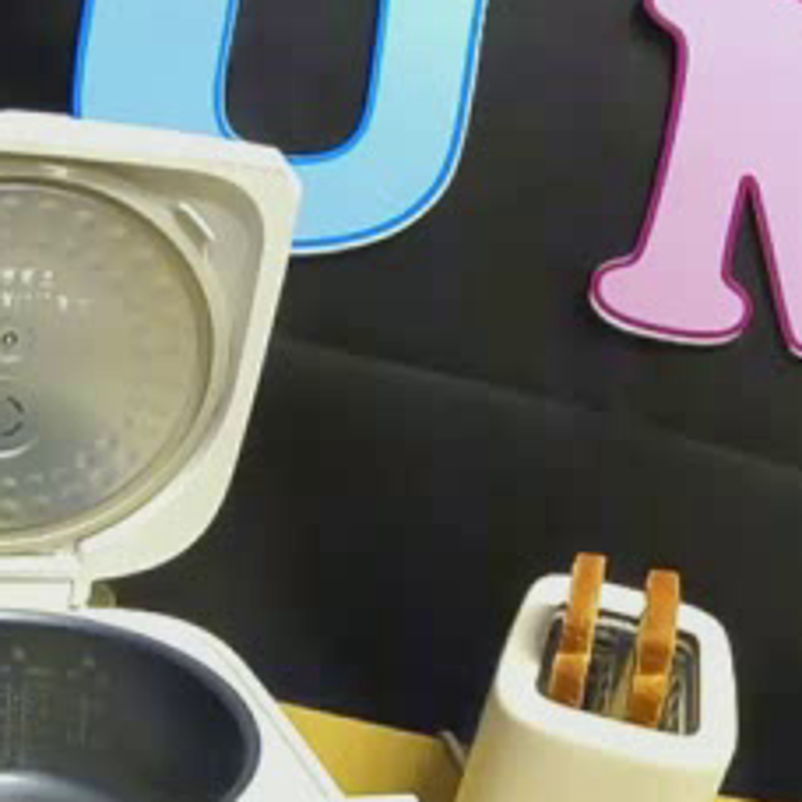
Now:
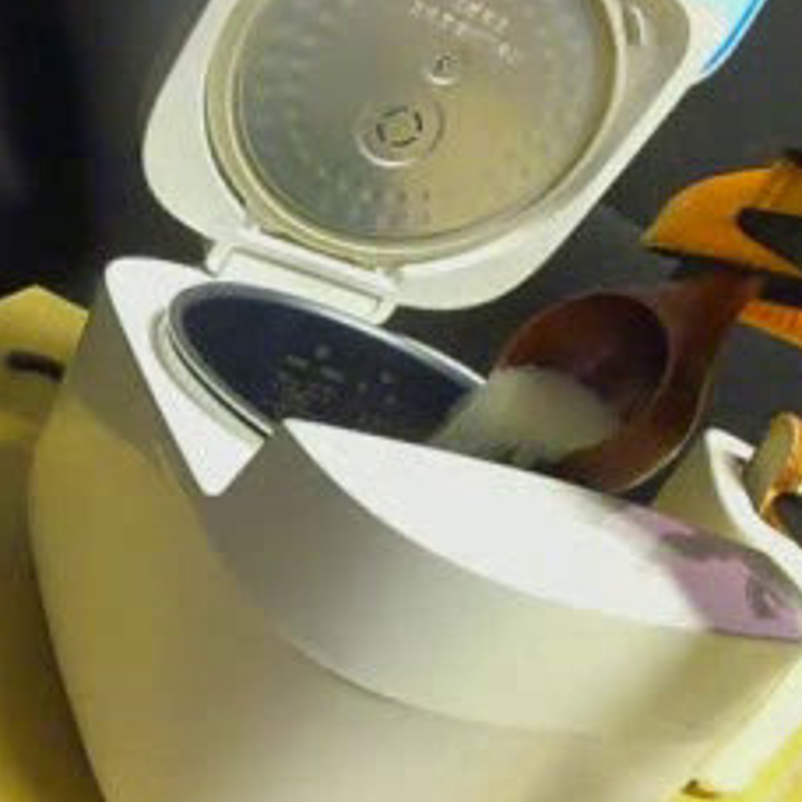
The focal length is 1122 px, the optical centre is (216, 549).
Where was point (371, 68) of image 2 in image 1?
out of view
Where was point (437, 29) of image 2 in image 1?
out of view
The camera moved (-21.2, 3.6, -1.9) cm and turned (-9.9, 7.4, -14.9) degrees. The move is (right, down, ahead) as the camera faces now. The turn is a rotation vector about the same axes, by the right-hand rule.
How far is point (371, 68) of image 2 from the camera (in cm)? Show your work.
Same point in image 1: out of view, so can't triangulate
Depth ≈ 45.4 cm
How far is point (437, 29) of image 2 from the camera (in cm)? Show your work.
Same point in image 1: out of view, so can't triangulate
Depth ≈ 44.4 cm
